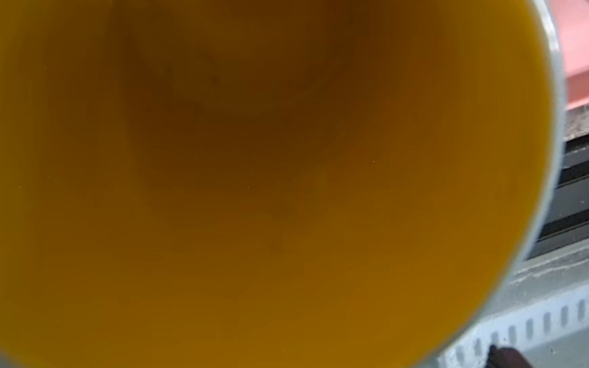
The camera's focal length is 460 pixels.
Question: From where this photo was taken, how far away is pixel [508, 289], in centimetres? Return JSON.
Answer: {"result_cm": 24.7}

Question: Depth to pixel [113, 314], please. Use centimetres. Return JSON.
Answer: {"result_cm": 8.1}

Question: Work out how far pixel [539, 348] is from pixel [587, 275]. Use centimetres. Return JSON.
Answer: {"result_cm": 5.6}

Question: what depth is pixel [200, 361] at
Use centimetres. Return JSON.
Answer: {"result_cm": 8.1}

Question: Guess how far pixel [521, 310] is from the lens. Use centimetres. Return JSON.
Answer: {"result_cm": 25.8}

